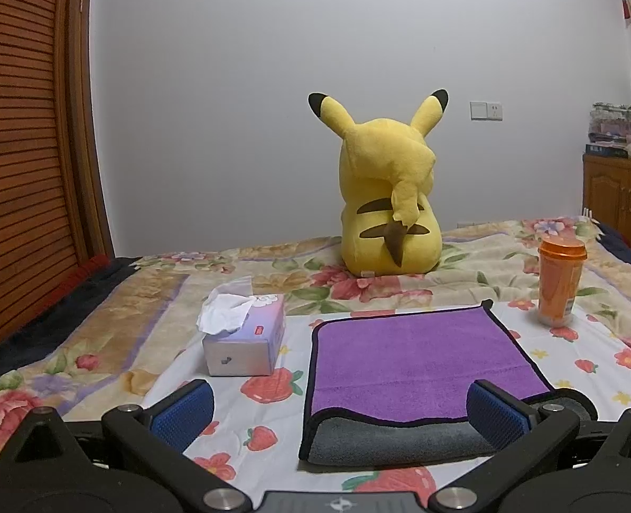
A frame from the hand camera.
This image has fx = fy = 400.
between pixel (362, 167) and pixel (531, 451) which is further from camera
pixel (362, 167)
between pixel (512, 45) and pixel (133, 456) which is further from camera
pixel (512, 45)
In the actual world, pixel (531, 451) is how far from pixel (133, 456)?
0.3 feet
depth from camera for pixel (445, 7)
5.1 feet
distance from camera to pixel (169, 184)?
6.0 feet
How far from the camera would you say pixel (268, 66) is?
5.5 feet
